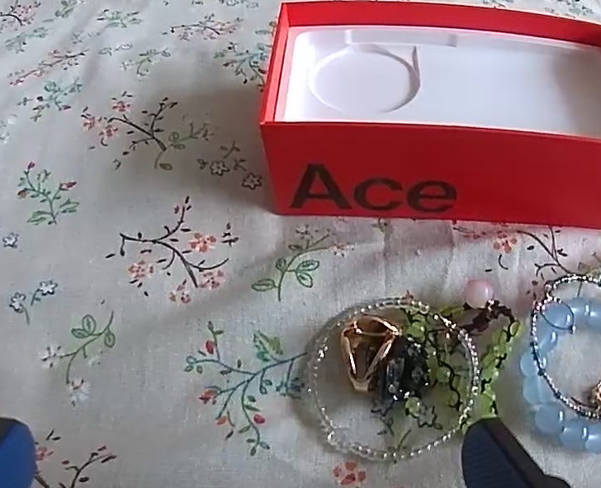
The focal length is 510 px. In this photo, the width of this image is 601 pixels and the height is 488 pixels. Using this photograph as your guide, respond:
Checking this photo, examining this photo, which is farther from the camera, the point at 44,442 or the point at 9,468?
the point at 44,442

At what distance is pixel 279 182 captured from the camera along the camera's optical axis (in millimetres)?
215

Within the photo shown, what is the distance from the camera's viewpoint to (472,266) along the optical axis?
20.6cm

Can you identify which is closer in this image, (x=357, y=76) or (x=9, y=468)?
(x=9, y=468)

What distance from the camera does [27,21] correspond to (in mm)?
390

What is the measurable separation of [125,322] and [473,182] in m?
0.154

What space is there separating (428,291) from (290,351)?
0.062 m

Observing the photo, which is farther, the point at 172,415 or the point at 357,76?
the point at 357,76

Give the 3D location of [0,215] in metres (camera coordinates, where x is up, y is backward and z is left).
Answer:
(0.017, -0.237, 0.158)

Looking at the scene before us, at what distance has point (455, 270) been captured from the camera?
205 mm

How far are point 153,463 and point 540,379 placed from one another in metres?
0.147

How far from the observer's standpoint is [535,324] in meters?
0.178

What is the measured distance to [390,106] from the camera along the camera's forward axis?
221 mm

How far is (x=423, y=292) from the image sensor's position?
0.664ft

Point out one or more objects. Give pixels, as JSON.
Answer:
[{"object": "gold ring", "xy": [366, 347]}, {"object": "clear bead bracelet", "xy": [390, 441]}, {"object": "light blue bead bracelet", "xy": [587, 430]}]

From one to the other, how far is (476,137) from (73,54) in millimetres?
284

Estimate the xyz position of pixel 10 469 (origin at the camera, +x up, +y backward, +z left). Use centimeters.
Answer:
(-4.6, -8.5, 5.9)

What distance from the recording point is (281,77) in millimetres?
217
